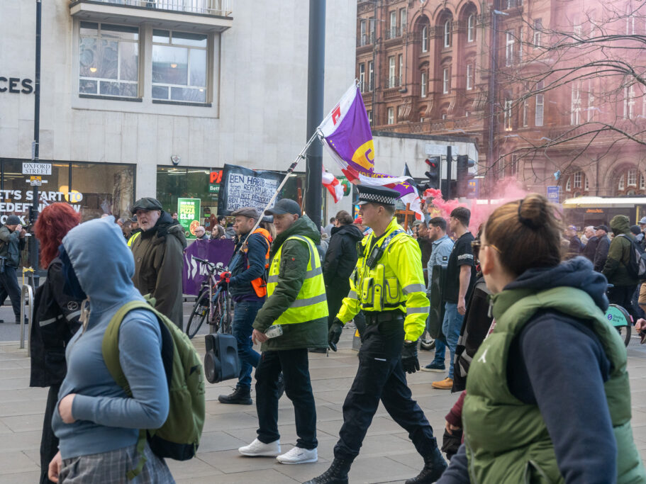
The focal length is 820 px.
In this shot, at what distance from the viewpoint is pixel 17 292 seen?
1409 cm

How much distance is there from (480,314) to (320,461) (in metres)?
2.35

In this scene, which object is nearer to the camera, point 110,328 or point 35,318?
point 110,328

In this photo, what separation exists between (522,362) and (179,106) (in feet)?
81.8

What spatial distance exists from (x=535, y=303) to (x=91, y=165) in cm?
2414

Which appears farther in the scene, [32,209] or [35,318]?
[32,209]

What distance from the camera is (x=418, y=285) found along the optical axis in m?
5.47

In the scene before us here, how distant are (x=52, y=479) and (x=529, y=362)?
188 centimetres

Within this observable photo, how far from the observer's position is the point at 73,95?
81.3ft

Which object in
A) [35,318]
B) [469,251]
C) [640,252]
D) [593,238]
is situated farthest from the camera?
[593,238]

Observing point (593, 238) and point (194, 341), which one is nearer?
point (194, 341)

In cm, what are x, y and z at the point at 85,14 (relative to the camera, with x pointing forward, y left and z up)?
(2467, 714, 684)

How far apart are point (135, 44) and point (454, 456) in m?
25.0

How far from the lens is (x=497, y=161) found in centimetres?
1106

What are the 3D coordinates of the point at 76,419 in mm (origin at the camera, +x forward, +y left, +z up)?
(2696, 810, -582)

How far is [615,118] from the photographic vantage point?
1232 cm

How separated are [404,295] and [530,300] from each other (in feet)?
10.9

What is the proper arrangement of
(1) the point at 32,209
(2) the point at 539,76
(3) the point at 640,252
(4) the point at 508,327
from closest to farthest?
(4) the point at 508,327
(2) the point at 539,76
(3) the point at 640,252
(1) the point at 32,209

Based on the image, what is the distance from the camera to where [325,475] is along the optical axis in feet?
17.0

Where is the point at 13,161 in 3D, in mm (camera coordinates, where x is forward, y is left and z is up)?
(23910, 9006, 2334)

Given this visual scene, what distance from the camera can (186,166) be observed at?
26.1 meters

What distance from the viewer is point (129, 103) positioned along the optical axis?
83.1ft

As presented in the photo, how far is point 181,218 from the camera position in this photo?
26.2m
